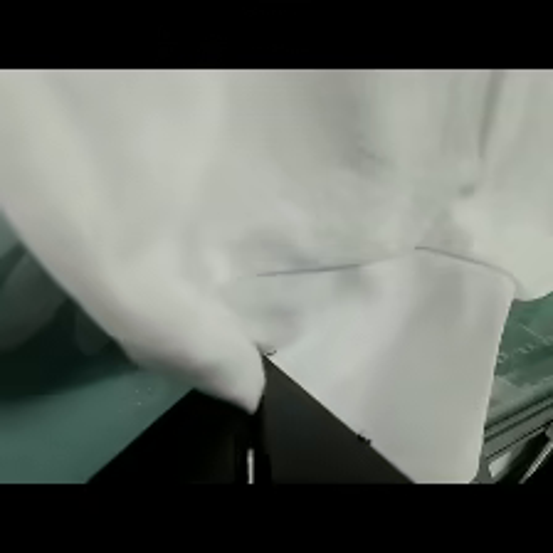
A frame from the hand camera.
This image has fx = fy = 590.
The distance between the lens and the point at (x=541, y=415) is 45.6 centimeters.
The range from the camera to the point at (x=20, y=341) is 12.7 centimeters.
The straight-line distance between the point at (x=35, y=334) and the point at (x=20, y=341) is 0.3 centimeters.
The Euclidean distance from the point at (x=541, y=415) to the point at (x=50, y=309) measures 43.2 centimeters.
Of the point at (x=50, y=309) and the point at (x=509, y=425), the camera is farther from the point at (x=509, y=425).
The distance from the camera to the point at (x=53, y=299) is 12.6 centimeters.
A string stretched from the point at (x=509, y=425) to the point at (x=30, y=307) would measure 39.6 centimeters.
